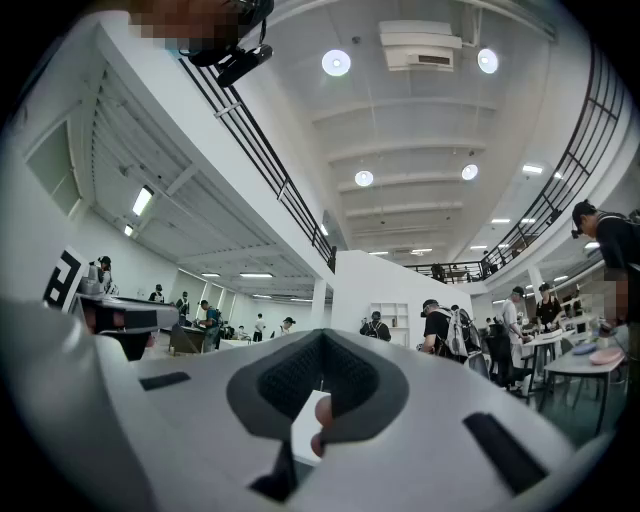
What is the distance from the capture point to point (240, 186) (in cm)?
160.1

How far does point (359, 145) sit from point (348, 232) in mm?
4225

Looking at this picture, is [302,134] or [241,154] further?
[302,134]

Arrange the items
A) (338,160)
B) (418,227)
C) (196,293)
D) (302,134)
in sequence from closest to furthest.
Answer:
(302,134) → (338,160) → (196,293) → (418,227)

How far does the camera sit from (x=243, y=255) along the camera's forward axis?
327.7cm

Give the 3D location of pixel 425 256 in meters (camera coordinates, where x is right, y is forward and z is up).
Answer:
(6.945, 9.025, -0.118)

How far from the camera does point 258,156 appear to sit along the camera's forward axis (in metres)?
2.07

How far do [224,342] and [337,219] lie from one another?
5865 millimetres

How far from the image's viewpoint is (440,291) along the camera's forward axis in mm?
3601

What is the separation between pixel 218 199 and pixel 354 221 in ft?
21.41

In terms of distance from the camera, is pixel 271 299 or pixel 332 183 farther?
pixel 271 299

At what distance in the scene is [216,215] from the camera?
2.39m

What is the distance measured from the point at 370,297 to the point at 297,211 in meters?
3.09

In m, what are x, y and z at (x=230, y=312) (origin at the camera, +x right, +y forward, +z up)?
(-4.651, 6.679, -2.927)

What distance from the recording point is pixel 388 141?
4035 mm

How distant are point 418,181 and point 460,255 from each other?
18.047 feet

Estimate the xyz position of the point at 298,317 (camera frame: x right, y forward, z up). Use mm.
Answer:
(-1172, 7025, -3078)

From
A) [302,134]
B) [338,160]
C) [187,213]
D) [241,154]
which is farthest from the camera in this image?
[338,160]

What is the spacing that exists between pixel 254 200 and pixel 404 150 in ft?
17.52

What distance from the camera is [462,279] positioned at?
5.15 meters

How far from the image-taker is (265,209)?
79.84 inches

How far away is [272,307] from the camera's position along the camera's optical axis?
755.6cm

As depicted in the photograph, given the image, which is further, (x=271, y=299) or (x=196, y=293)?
(x=271, y=299)
